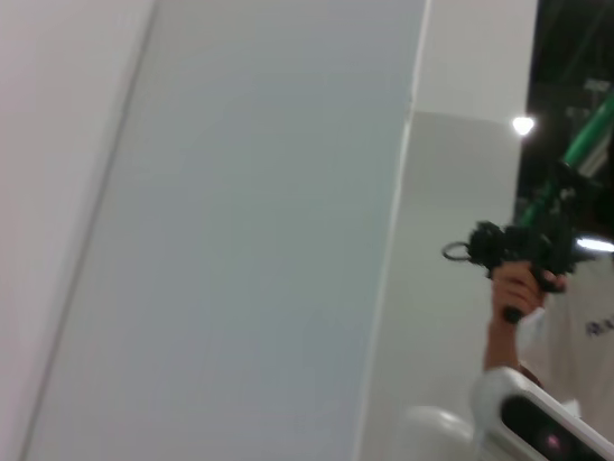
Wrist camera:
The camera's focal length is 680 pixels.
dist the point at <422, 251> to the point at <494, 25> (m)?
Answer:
0.79 meters
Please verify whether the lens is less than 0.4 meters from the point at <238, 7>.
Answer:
no
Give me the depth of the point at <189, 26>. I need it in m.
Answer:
0.96 meters
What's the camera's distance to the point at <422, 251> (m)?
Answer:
1.88 meters
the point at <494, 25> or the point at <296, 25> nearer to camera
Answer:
the point at <296, 25>
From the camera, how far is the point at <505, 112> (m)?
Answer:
2.03 meters
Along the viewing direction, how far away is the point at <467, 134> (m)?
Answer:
2.01 meters
